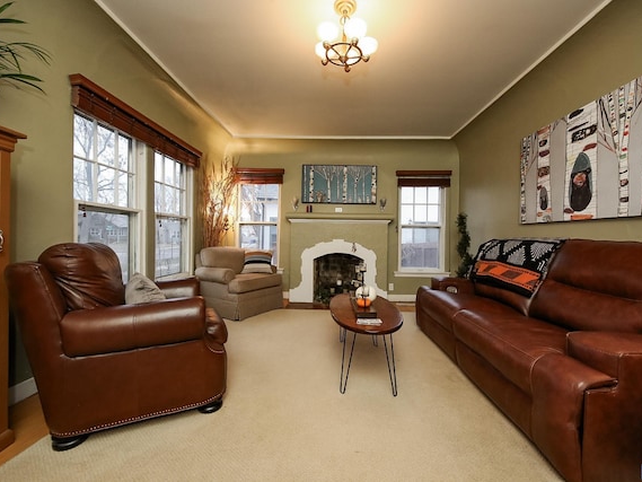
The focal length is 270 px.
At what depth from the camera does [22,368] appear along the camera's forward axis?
1807 millimetres

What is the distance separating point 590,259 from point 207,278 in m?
3.78

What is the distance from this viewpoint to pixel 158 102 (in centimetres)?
292

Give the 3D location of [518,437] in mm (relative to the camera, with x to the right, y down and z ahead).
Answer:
(1075, 1066, 1418)

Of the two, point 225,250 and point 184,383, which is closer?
point 184,383

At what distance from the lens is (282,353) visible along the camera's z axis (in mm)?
2458

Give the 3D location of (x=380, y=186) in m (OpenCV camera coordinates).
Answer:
(1.05, -0.94, 4.64)

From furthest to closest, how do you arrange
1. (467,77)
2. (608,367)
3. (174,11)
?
(467,77), (174,11), (608,367)

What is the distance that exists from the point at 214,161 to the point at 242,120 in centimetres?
80

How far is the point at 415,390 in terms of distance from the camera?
1.87 meters

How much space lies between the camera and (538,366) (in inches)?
48.5

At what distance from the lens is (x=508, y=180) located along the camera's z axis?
318 cm

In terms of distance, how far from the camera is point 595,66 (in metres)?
2.03

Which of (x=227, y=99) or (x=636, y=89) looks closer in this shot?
(x=636, y=89)

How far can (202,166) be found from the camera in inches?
156

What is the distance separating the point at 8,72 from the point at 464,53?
10.9 feet

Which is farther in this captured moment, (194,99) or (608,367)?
(194,99)

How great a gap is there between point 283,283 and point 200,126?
2726 mm

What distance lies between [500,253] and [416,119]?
219 centimetres

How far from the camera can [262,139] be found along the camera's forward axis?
4658 millimetres

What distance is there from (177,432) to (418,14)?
10.3ft

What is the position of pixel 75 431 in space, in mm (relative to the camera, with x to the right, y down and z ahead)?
(-1222, 950, 1385)

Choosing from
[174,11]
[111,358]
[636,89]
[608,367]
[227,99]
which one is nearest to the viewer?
[608,367]
